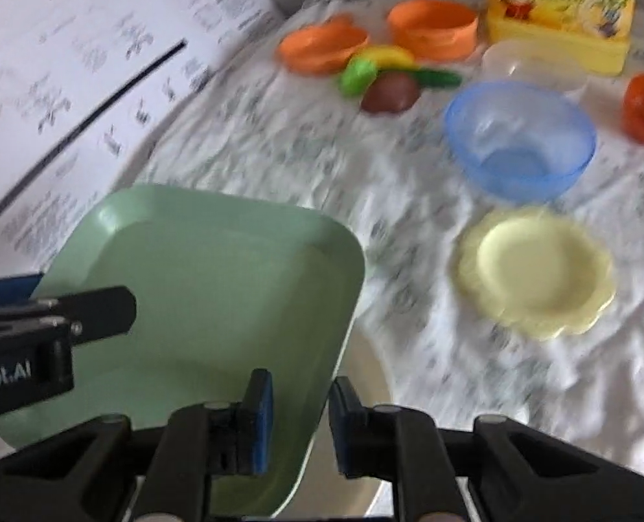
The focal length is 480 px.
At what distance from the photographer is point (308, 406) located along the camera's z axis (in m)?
0.15

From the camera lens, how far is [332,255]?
185 millimetres

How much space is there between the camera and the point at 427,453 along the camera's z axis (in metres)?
0.08

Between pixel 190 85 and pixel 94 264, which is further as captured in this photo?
pixel 190 85

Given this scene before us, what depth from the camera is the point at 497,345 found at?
0.25 m

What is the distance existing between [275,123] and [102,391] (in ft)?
1.01

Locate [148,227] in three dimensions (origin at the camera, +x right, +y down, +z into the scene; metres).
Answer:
(-0.077, -0.015, 0.203)

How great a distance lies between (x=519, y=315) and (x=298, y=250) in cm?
13.8

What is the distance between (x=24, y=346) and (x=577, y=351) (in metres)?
0.26

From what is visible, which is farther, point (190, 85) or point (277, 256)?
point (190, 85)

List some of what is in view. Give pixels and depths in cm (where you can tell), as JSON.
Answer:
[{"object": "blue bowl", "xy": [520, 137], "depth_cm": 35.0}, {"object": "yellow scalloped plate", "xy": [535, 272], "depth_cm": 27.3}, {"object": "pale round dish", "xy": [370, 393]}]

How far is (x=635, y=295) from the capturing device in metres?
0.25

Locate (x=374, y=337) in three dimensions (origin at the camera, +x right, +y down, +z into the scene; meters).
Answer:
(0.029, 0.043, 0.264)

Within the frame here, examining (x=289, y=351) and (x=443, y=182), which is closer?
(x=289, y=351)

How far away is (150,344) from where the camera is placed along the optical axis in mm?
178

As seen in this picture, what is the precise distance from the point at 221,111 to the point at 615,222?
0.36 metres

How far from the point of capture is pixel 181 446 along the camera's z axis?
0.08 meters

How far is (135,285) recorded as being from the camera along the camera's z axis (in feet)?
0.62
